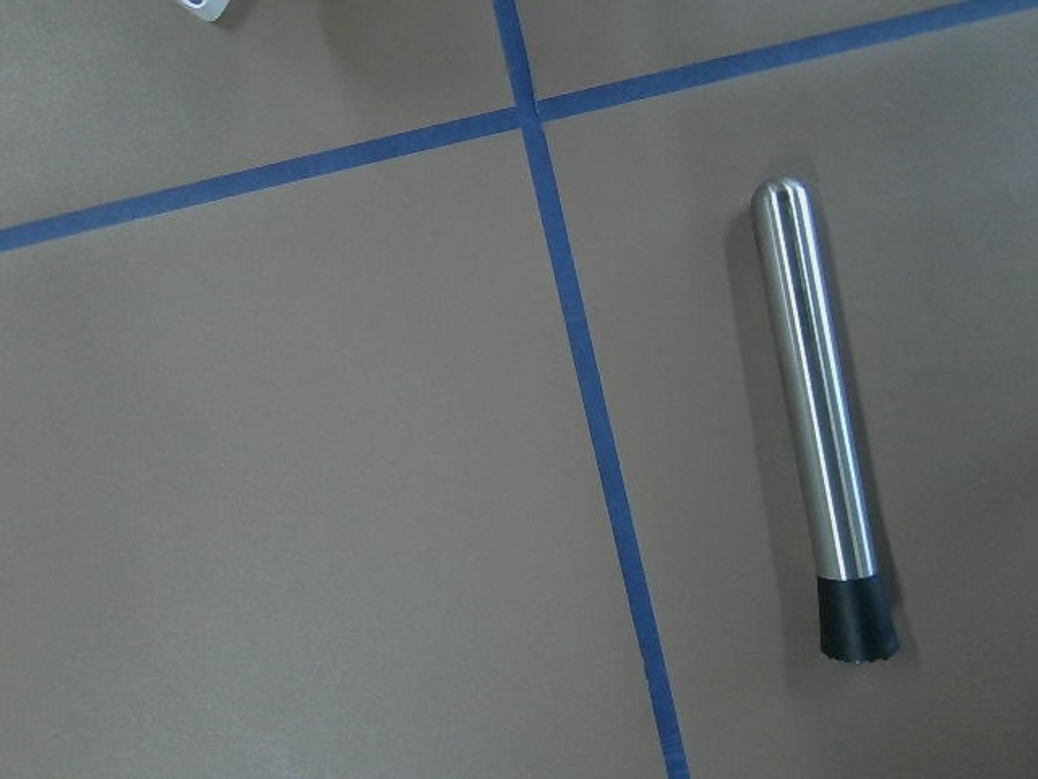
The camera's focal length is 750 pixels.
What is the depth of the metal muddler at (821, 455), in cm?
32.4
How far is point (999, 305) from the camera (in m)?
0.338
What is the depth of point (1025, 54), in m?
0.333
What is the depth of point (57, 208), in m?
0.342
